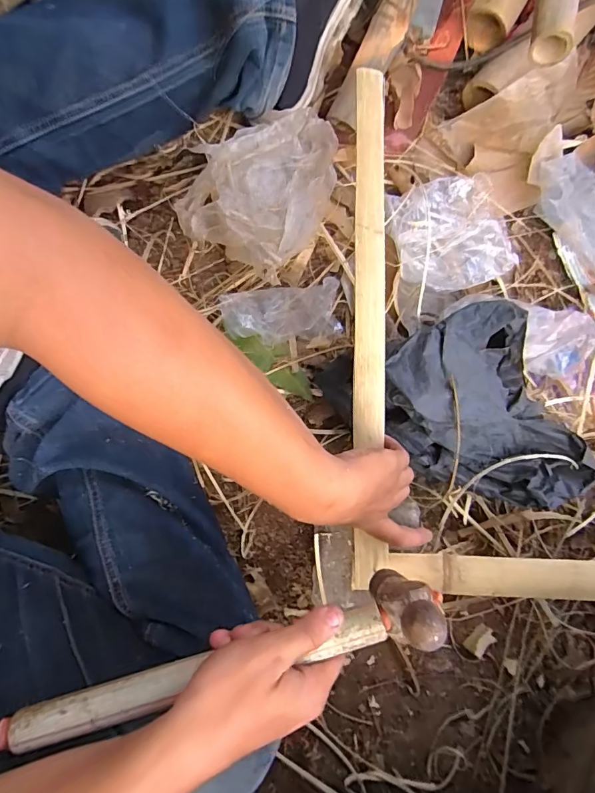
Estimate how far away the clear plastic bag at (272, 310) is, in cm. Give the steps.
Endpoints: (220, 314), (338, 293)
Physical size ≈ 13.4 cm
Size in pixels = √((338 − 220)² + (314 − 293)²) = 120 px
Focal length ≈ 440 px
Distance = focal length × physical size / size in pixels = 440 × 13.4 / 120 = 49.1 cm
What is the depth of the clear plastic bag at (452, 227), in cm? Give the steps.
Endpoints: (397, 253), (503, 217)
Physical size ≈ 12.8 cm
Size in pixels = √((503 − 397)² + (253 − 217)²) = 112 px
Distance = focal length × physical size / size in pixels = 440 × 12.8 / 112 = 50.3 cm
